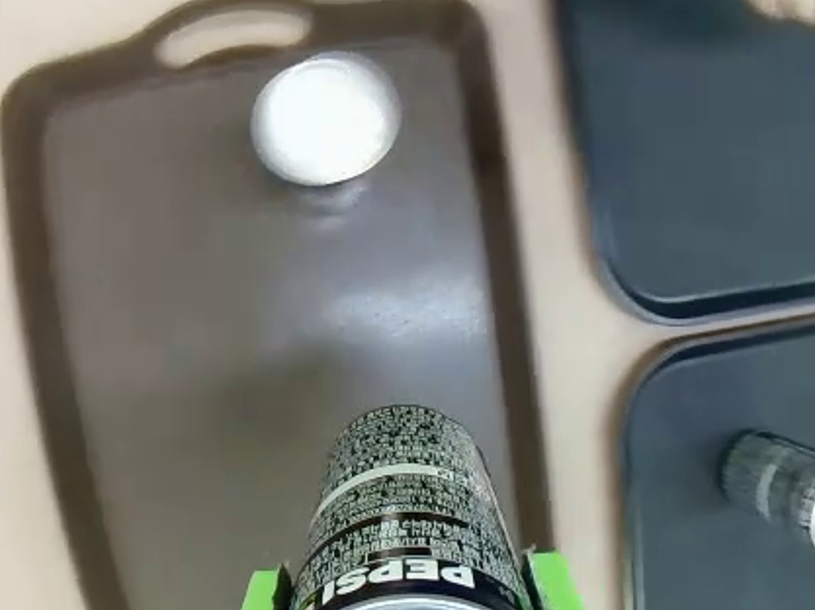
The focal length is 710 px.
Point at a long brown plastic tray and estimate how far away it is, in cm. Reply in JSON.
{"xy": [221, 311], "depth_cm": 39.3}
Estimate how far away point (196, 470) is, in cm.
40.6
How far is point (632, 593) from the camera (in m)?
0.434
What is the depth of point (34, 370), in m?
0.369
